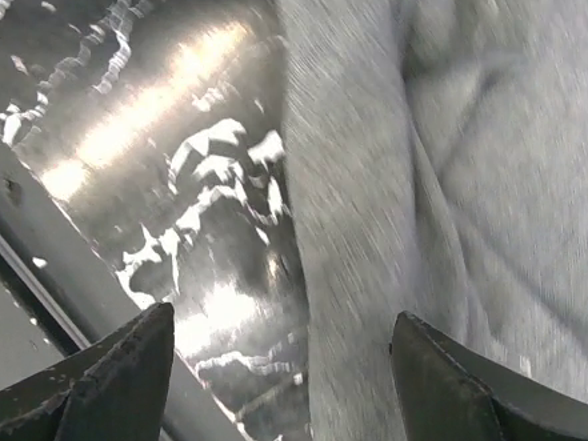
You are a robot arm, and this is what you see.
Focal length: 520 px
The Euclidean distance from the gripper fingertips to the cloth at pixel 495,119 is 12 centimetres.
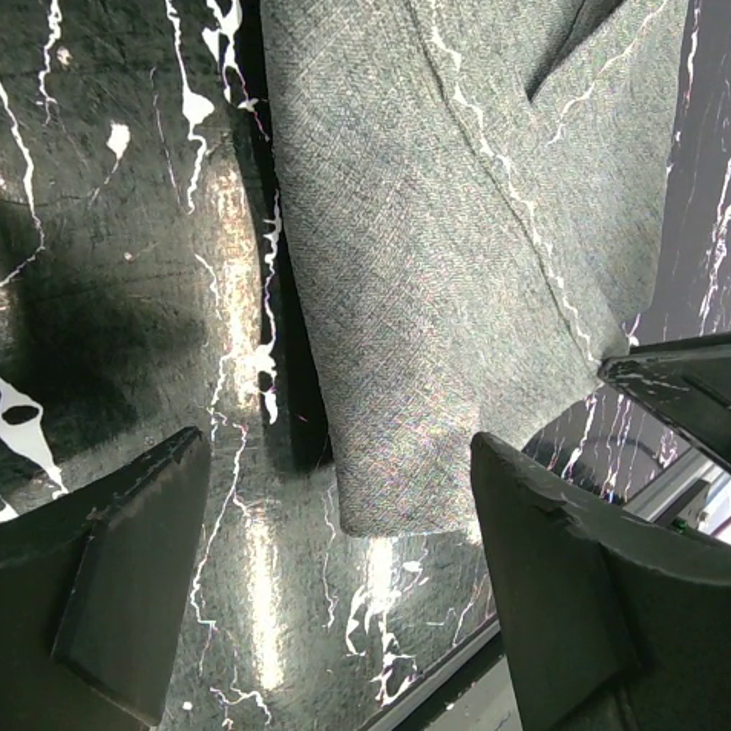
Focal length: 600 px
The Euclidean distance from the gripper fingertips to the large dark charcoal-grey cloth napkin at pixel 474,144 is 11 centimetres.
